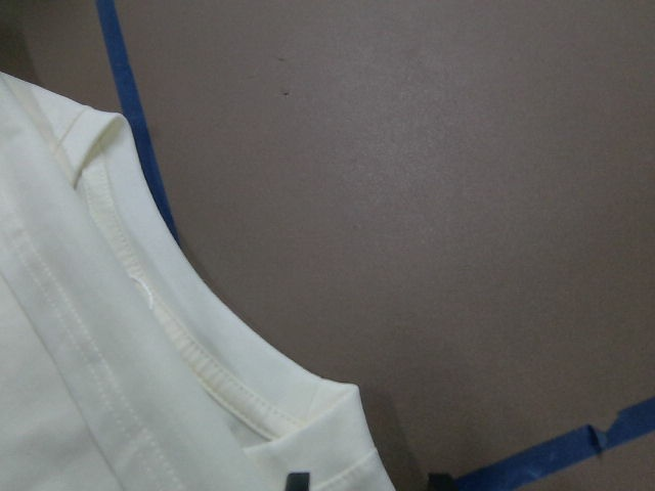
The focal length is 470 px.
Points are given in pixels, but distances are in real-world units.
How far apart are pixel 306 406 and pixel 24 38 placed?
0.25 m

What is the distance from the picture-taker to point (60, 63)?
25.3 centimetres

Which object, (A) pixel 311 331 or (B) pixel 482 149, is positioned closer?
(A) pixel 311 331

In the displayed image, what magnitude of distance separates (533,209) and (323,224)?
0.292 ft

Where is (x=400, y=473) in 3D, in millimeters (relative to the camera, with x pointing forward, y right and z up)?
(169, 26, -82)

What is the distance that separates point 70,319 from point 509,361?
176 mm

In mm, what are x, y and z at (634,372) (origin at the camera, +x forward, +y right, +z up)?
(174, 112, -48)

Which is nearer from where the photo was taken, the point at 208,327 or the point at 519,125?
the point at 208,327

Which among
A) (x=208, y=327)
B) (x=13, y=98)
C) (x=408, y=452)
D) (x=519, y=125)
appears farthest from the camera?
(x=13, y=98)

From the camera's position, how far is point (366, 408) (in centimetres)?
17.8

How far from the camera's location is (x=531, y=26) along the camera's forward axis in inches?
9.15

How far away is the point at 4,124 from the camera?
9.10 inches

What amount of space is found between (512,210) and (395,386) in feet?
0.29

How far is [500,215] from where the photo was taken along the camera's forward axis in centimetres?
20.0

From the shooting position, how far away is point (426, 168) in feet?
0.69

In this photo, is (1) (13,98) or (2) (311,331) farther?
(1) (13,98)

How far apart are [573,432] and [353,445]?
0.258 feet

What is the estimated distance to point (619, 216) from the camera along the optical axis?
19.5 cm

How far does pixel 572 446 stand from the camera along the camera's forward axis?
0.548ft

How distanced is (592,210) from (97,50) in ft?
0.84

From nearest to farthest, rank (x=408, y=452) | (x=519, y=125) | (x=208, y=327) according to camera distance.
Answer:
(x=408, y=452) → (x=208, y=327) → (x=519, y=125)

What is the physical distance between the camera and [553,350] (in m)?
0.18

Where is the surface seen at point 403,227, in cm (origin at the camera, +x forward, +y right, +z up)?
(20.2, 3.2, 0.7)
